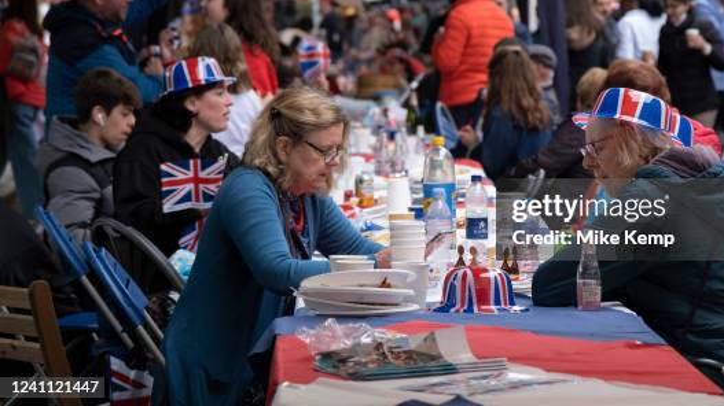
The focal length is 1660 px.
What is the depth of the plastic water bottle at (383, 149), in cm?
927.3
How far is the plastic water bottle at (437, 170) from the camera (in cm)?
723.0
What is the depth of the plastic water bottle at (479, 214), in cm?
600.8
